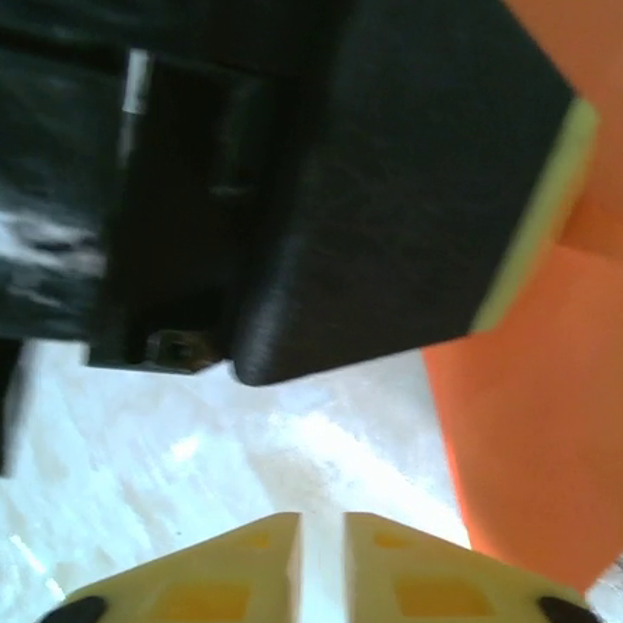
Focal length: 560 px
In gripper coordinates, how is the thin bright orange paper sheet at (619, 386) offset from the fingertips?
right by 5.7 centimetres, up by 1.7 centimetres, forward by 2.1 centimetres
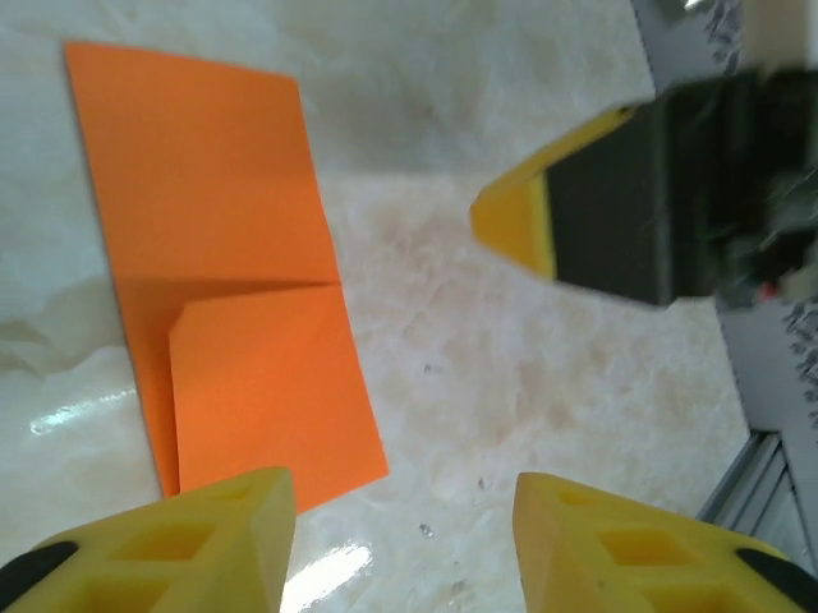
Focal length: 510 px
In gripper coordinates, how is the thin bright orange paper sheet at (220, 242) offset from the fingertips?
left by 7.5 centimetres, up by 0.7 centimetres, forward by 12.6 centimetres
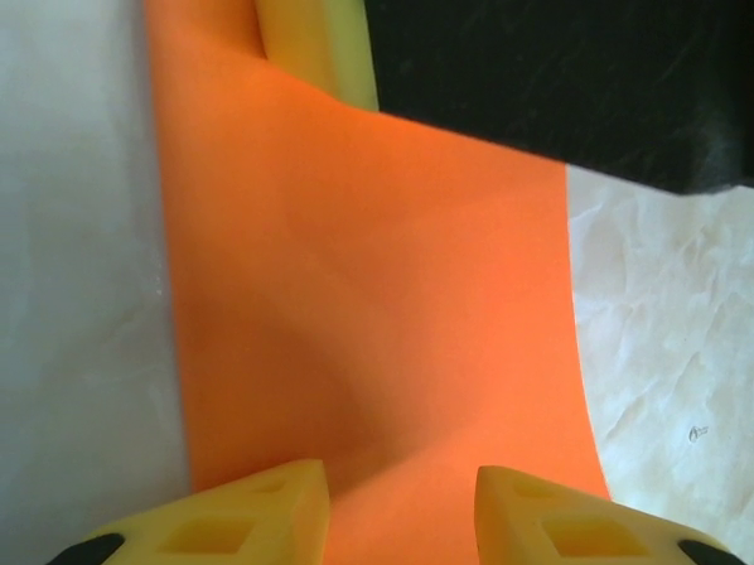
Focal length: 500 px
In gripper coordinates, how is the thin bright orange paper sheet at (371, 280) offset from the fingertips?
left by 0.6 centimetres, up by 3.4 centimetres, forward by 2.0 centimetres
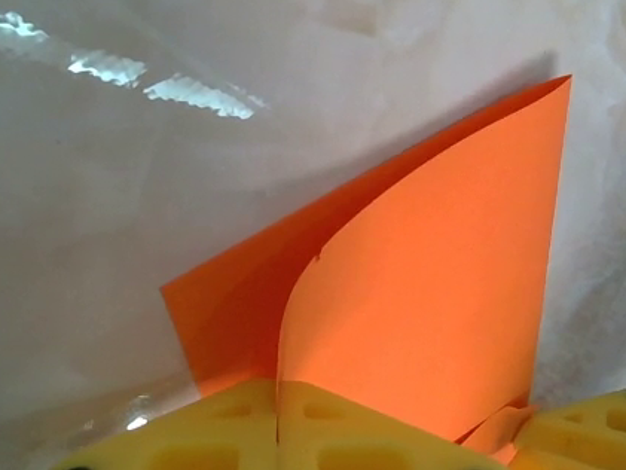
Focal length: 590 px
In gripper coordinates, how is the thin bright orange paper sheet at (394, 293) offset from the fingertips?
right by 2.3 centimetres, up by 0.4 centimetres, forward by 2.6 centimetres
